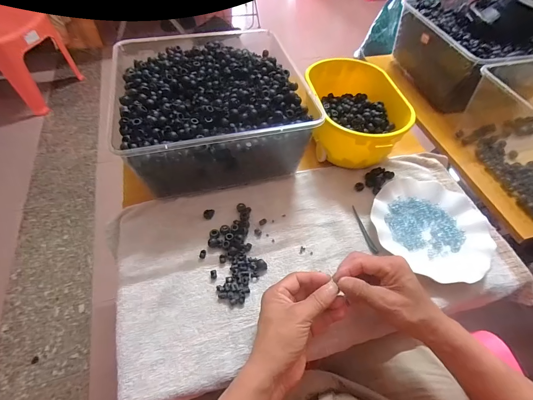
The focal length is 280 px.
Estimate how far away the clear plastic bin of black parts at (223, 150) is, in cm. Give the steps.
Opposite edges: (110, 115), (324, 115)
Actual size across the view ≈ 38.8 cm
Size in the image = 324 − 110 = 214 px
Distance from the camera = focal length × actual size ÷ size in the image = 280 × 38.8 ÷ 214 = 50.8 cm
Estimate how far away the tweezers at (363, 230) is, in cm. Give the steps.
Opposite edges: (352, 207), (377, 254)
Actual size across the view ≈ 8.8 cm
Size in the image = √((377 − 352)² + (254 − 207)²) = 53 px
Distance from the camera = focal length × actual size ÷ size in the image = 280 × 8.8 ÷ 53 = 46.5 cm
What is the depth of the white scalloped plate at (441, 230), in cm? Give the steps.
Opposite edges: (374, 226), (489, 226)
Actual size across the view ≈ 18.7 cm
Size in the image = 489 − 374 = 115 px
Distance from the camera = focal length × actual size ÷ size in the image = 280 × 18.7 ÷ 115 = 45.5 cm
